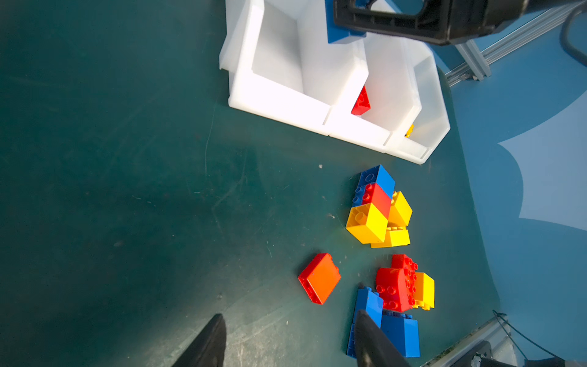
In this image, the red lego located at (361, 107) sits on the gripper's right.
In the gripper's frame, the red lego located at (361, 107) sits relative to its pointing line, up or down, at 58 millimeters up.
The blue lego located at (398, 324) sits 229 millimeters from the gripper's fingertips.
Counting only the direction the gripper points, the red lego located at (361, 107) is ahead of the jaw tips by 258 millimeters.
The lateral move that lines the hand up with the yellow brick located at (396, 233) is 143 millimeters right.
The arm's lateral step to align the jaws with the yellow lego located at (367, 222) is 93 millimeters right.
To be level with the yellow lego located at (367, 222), the gripper must still advance 138 millimeters.
In the pointing direction, the distance still to close between the jaws and the yellow brick located at (396, 233) is 158 millimeters.
